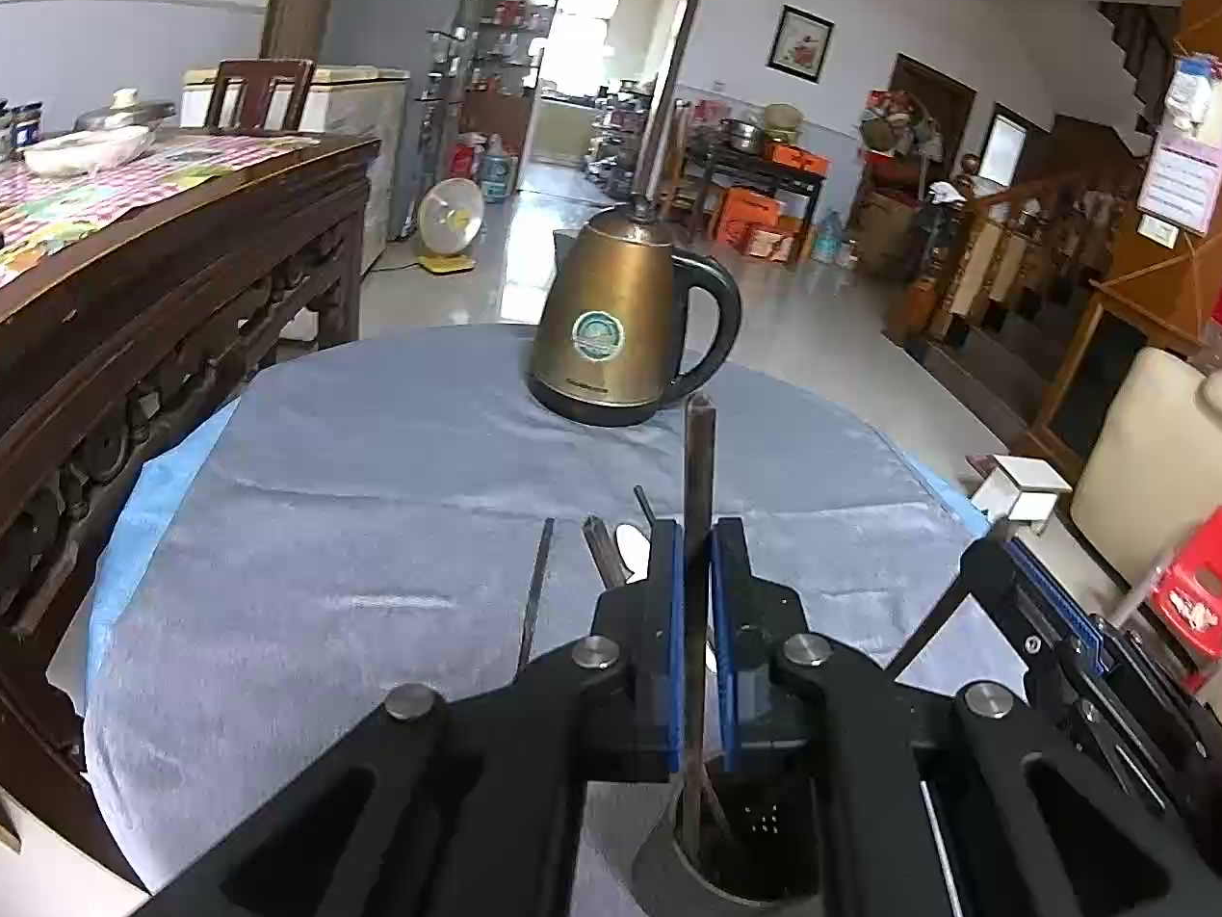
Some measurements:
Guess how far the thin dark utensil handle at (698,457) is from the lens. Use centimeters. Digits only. 14.3
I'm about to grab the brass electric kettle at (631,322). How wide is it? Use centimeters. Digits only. 21.0
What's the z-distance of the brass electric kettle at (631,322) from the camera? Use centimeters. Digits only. 59.4
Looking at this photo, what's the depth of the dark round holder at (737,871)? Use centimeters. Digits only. 20.1
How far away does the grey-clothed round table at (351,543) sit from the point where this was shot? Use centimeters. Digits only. 38.3
